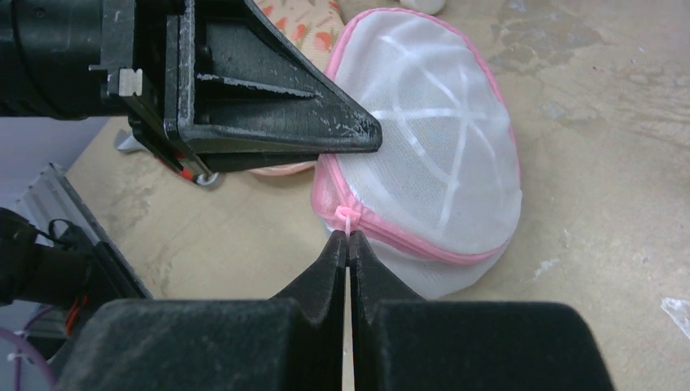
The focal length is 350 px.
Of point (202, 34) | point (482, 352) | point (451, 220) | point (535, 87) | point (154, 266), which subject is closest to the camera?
point (482, 352)

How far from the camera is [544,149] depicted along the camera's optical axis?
0.28 m

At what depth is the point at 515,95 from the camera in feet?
1.01

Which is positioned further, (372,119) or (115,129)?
(115,129)

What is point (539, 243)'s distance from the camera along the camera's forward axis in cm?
25.5

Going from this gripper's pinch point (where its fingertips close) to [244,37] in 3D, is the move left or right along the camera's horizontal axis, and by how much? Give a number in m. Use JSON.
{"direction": "left", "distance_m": 0.044}

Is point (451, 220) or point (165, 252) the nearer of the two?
point (451, 220)

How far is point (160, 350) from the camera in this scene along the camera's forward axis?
0.03 m

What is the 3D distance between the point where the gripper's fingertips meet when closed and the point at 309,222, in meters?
0.20

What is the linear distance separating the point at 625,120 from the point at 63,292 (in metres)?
0.58

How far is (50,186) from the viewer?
1.887ft

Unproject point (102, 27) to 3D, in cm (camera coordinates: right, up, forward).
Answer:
(-9.0, 6.3, 12.6)

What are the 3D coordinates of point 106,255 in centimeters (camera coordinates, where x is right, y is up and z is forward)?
(-31.0, -6.8, 44.2)

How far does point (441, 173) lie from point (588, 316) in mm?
153

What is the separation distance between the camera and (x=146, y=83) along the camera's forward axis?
0.375 feet

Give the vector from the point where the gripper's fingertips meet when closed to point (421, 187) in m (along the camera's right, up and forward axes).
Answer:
(0.033, 0.021, 0.013)

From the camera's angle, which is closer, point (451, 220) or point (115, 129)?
point (451, 220)

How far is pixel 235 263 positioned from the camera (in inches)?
14.22

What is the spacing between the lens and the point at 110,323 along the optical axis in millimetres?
33

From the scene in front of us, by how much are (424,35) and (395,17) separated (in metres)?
0.02

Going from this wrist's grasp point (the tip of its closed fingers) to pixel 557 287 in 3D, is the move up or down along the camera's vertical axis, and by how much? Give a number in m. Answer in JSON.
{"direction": "down", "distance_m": 0.043}

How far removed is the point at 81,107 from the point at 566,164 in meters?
0.30

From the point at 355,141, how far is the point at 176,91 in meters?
0.07

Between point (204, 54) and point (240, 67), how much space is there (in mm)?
14

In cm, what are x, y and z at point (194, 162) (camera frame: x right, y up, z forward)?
(-7.1, 1.7, 15.8)

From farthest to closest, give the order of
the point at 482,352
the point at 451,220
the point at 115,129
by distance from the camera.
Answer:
the point at 115,129 → the point at 451,220 → the point at 482,352

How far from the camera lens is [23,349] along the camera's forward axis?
41.9 centimetres
